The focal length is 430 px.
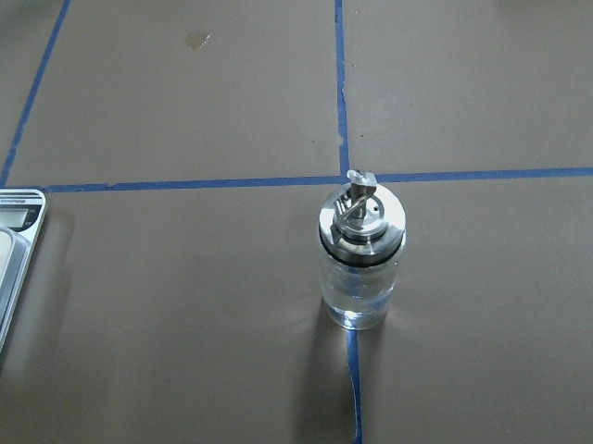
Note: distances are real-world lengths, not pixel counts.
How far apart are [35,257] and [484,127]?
1.652ft

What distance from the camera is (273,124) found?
1.650 feet

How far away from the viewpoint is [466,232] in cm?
42.5

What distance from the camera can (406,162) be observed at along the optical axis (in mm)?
466

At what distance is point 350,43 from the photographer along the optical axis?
1.815 feet

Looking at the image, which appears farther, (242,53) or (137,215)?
(242,53)

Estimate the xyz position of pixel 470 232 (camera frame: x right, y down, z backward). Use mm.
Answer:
(171, 12, -425)

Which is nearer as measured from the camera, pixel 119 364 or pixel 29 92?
pixel 119 364

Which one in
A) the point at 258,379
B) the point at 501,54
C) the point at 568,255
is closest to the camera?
the point at 258,379

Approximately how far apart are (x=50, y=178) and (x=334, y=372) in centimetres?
38.2

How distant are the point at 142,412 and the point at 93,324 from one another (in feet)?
0.322

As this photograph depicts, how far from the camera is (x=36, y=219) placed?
0.443 metres

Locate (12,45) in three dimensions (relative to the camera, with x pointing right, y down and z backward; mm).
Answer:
(-400, -246, -597)

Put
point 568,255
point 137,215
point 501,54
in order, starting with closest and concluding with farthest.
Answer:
1. point 568,255
2. point 137,215
3. point 501,54

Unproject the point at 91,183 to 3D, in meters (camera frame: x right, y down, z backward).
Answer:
(-0.232, -0.042, -0.482)

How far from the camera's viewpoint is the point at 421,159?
467 millimetres

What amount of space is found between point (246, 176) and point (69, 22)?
38.2 cm

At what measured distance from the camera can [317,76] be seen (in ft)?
1.745

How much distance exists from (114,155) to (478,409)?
0.453 m

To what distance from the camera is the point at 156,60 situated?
0.564 m

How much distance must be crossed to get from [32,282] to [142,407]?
0.580 feet

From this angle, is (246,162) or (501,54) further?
(501,54)

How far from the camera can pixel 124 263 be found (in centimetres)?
43.5
